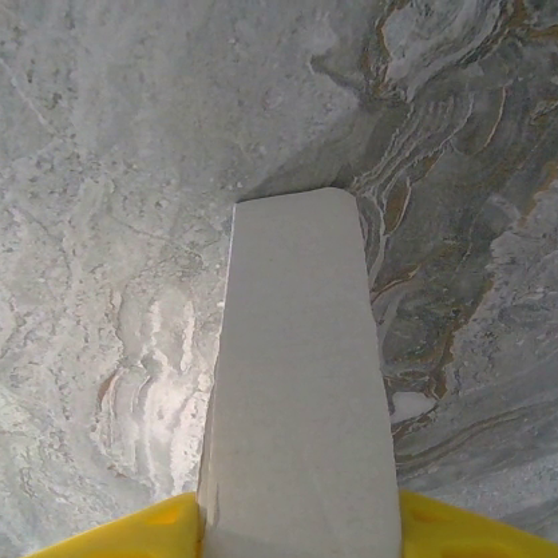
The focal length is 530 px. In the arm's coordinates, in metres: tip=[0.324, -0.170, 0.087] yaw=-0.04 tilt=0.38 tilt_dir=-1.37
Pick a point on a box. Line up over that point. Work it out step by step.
Box: pixel (299, 428)
Going straight down, the gripper lands at: (265, 252)
Offset right in the picture ≈ 0.002 m
Offset up in the picture ≈ 0.016 m, ignoring height (the point only appears below the landing spot because of the viewpoint)
Picture right, in the arm's axes = (cos(yaw), sin(yaw)) = (cos(-0.04), sin(-0.04)) = (0.999, -0.040)
Picture up, in the arm's axes = (-sin(yaw), cos(yaw)) = (0.040, 0.999)
Move = offset right × picture right + offset up × picture up = 0.002 × (0.999, -0.040) + 0.016 × (0.040, 0.999) = (0.003, 0.016) m
New position = tip + move = (0.324, -0.170) + (0.003, 0.016) = (0.327, -0.154) m
Length of the move = √(0.003² + 0.016²) = 0.016 m
Lined up before moving (within 0.02 m)? 0.016 < 0.02, so yes
